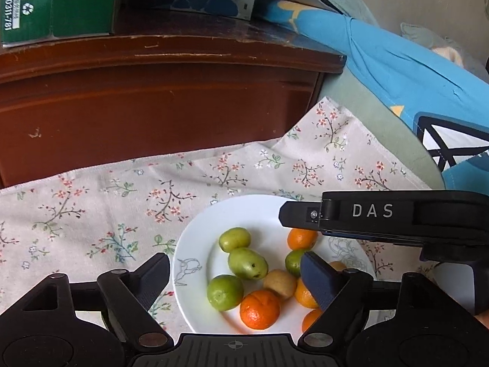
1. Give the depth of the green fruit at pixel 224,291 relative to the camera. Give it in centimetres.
~20.6 cm
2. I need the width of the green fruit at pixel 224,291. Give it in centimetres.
~2.9 cm
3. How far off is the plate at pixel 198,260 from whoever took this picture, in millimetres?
~247 mm
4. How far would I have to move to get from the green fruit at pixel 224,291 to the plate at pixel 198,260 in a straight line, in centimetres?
~5.0 cm
